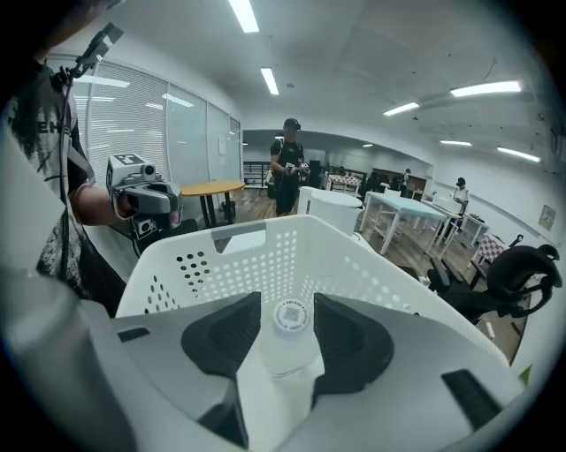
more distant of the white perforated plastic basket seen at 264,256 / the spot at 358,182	spot at 358,182
